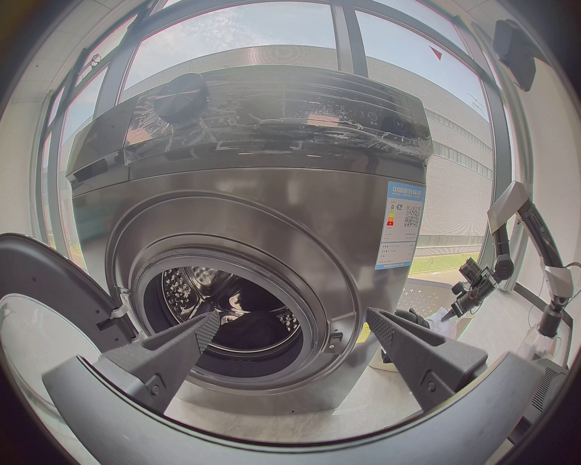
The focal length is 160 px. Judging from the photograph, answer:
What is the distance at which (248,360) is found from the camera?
293 mm

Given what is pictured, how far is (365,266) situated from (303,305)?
3.62 inches

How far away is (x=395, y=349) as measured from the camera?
2.41 inches

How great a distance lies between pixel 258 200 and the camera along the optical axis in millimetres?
148

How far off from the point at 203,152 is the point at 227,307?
548 millimetres

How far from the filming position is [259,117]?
0.114 meters

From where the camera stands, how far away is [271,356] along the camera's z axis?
0.285 m

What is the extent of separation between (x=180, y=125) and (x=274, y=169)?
99 millimetres

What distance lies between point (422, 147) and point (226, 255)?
253 mm

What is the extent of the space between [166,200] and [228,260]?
0.314 ft

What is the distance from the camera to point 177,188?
13.6cm

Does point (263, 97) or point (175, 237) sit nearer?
point (263, 97)

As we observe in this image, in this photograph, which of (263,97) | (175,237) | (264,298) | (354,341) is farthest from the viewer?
(264,298)

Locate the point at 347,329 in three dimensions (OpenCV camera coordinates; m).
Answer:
(0.089, 0.152, 0.214)

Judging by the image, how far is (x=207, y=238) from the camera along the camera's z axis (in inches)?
6.27

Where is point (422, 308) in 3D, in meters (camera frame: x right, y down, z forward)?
(0.600, 0.345, 0.535)

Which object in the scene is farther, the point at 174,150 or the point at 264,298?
the point at 264,298

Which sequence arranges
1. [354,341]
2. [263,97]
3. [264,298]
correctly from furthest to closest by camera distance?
[264,298] → [354,341] → [263,97]

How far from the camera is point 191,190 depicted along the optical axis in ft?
0.453

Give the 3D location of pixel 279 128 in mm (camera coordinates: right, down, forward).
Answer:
(-9, -88, 117)

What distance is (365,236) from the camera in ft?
0.549

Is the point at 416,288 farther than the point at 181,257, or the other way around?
the point at 416,288

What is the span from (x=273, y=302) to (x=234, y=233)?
0.437 meters
